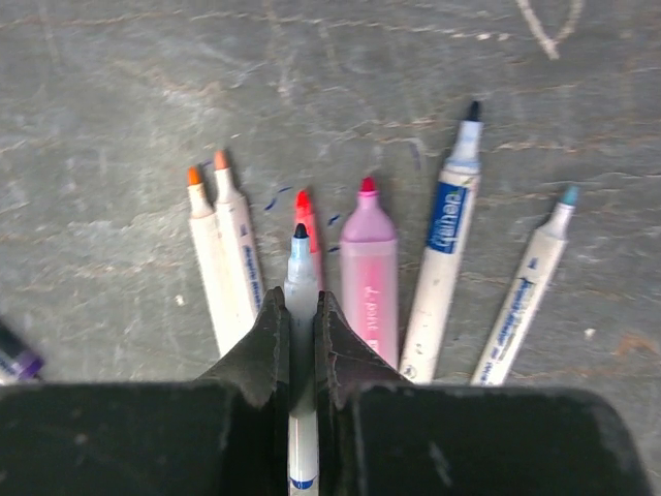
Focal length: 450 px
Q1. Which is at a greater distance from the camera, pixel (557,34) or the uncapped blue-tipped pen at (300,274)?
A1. Pixel (557,34)

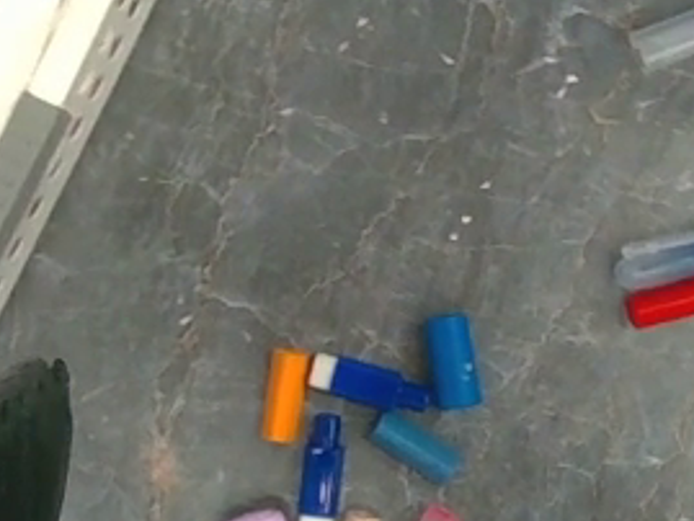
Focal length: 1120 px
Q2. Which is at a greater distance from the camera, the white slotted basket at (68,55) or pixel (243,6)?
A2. Pixel (243,6)

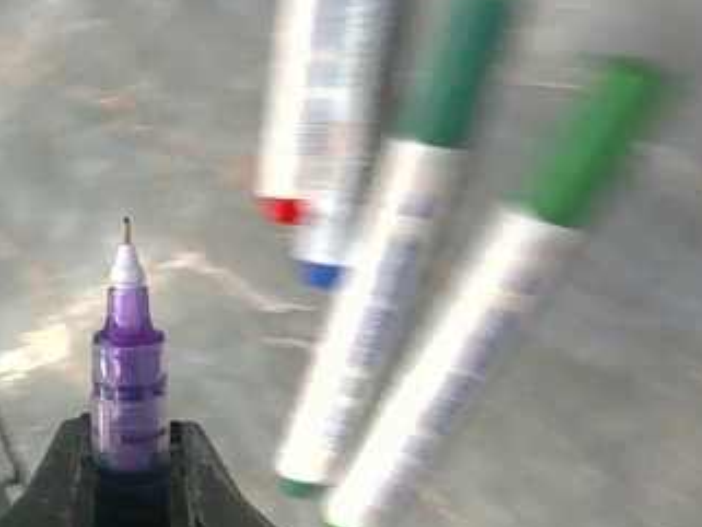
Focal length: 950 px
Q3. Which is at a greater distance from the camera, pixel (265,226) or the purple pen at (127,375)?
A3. Pixel (265,226)

